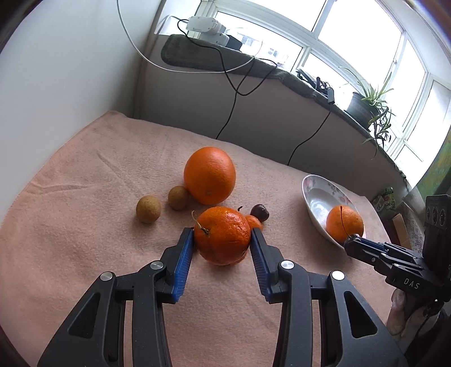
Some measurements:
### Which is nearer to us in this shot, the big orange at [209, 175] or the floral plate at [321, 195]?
big orange

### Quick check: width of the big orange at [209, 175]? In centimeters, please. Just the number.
6.2

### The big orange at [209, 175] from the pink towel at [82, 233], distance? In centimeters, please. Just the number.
14.9

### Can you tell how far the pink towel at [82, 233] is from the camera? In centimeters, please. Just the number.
12.5

